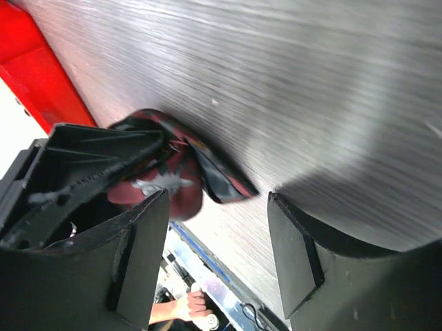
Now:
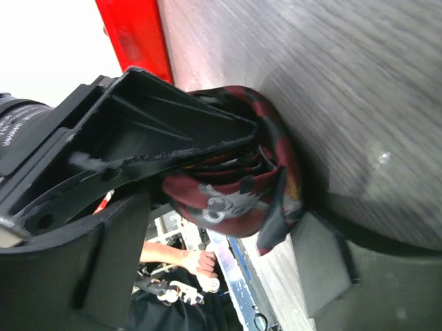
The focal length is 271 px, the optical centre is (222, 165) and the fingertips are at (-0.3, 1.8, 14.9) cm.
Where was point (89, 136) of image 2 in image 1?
[39, 184]
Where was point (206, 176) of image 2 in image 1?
[136, 177]
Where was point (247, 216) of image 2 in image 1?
[180, 195]
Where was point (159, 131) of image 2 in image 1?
[92, 161]
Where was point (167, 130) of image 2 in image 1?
[98, 158]
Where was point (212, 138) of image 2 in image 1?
[132, 151]
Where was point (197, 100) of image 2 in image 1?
[114, 130]
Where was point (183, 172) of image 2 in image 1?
[119, 182]
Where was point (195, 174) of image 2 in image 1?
[129, 179]
